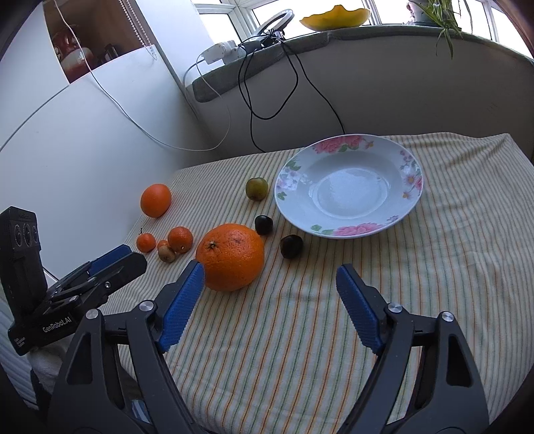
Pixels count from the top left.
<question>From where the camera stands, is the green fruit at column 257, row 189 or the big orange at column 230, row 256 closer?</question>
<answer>the big orange</answer>
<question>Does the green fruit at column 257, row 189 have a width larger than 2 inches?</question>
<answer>no</answer>
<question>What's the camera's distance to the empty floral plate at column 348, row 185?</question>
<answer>24.5 centimetres</answer>
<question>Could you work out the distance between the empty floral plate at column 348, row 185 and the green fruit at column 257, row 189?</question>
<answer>12.4 centimetres</answer>
